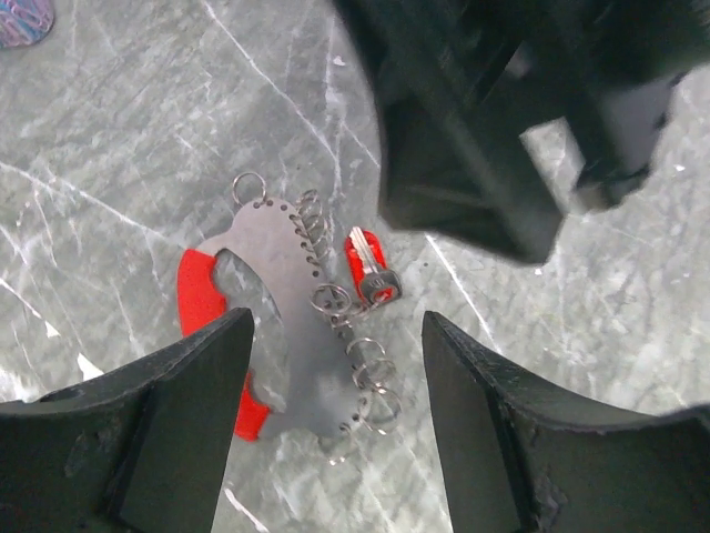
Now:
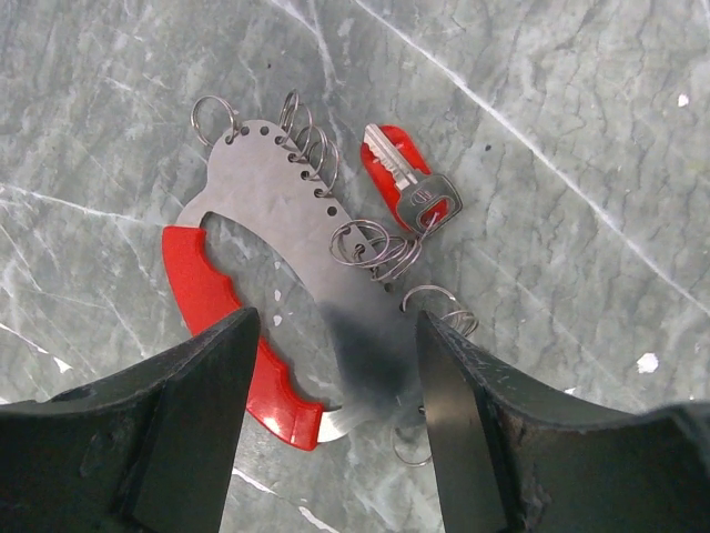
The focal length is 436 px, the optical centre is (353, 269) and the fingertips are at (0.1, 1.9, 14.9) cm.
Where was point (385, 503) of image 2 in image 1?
[295, 496]
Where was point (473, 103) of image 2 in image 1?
[422, 235]
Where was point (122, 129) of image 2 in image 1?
[175, 171]
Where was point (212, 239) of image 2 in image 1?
[219, 268]
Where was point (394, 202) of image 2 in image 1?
[358, 280]
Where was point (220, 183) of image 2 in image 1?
[240, 231]
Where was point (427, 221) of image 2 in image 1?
[377, 299]
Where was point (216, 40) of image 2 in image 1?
[266, 139]
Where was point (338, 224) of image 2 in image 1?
[318, 284]
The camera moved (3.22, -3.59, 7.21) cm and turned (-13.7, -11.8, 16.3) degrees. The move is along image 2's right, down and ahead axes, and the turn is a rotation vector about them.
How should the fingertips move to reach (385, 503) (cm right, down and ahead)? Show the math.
Match in image 1: (295, 496)
Lens distortion: small
With the camera's turn undone = (295, 496) rotated by (13.7, 11.8, -16.3) degrees = (432, 372)
Parallax in y = 372 - 503 = -131 px
Pixels from centre = 372 - 269 = 103 px
Depth = (focal length · move down - pixels from centre · move ahead) / parallax = (436 · (-3.59) - 103 · 7.21) / (-131) = (-1565.24 - 742.63) / (-131) = -2307.87 / (-131) = 17.6 cm
Right of the camera = (x - centre x) · depth / focal length = (385 - 353) · 17.6 / 436 = 1.3 cm
Down from the camera = (y - centre y) · depth / focal length = (503 - 269) · 17.6 / 436 = 9.4 cm
From the fingertips = (right, down, depth) - fingertips = (1.3, 9.4, 17.6) - (0.1, 1.9, 14.9) = (1.2, 7.5, 2.7) cm
Would closing now pinch that exact spot? no
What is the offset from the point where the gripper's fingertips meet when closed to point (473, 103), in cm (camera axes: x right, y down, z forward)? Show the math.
Match in image 1: (422, 235)
Lens distortion: small
With the camera's turn undone = (422, 235) rotated by (13.7, 11.8, -16.3) degrees = (495, 88)
Parallax in x = 495 - 473 = 22 px
Pixels from centre = 495 - 353 = 142 px
Depth = (focal length · move right - pixels from centre · move ahead) / parallax = (436 · 3.22 - 142 · 7.21) / 22 = (1403.92 - 1023.82) / 22 = 380.1 / 22 = 17.3 cm
Right of the camera = (x - centre x) · depth / focal length = (473 - 353) · 17.3 / 436 = 4.8 cm
Down from the camera = (y - centre y) · depth / focal length = (103 - 269) · 17.3 / 436 = -6.6 cm
From the fingertips = (right, down, depth) - fingertips = (4.8, -6.6, 17.3) - (0.1, 1.9, 14.9) = (4.7, -8.5, 2.4) cm
Would closing now pinch that exact spot? no
